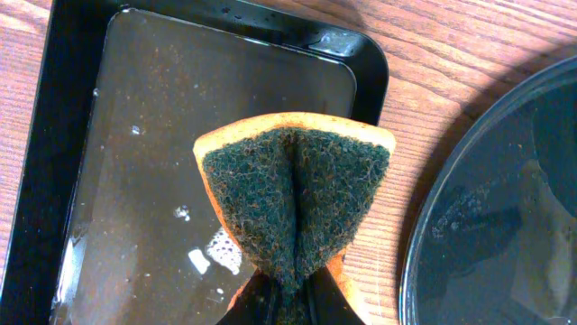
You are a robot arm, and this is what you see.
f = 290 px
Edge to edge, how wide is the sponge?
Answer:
~4.4 cm.
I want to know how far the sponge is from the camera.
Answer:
~8.5 cm.
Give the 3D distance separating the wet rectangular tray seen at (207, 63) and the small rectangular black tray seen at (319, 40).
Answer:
~7.6 cm.
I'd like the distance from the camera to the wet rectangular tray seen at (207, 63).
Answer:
~19.7 cm.
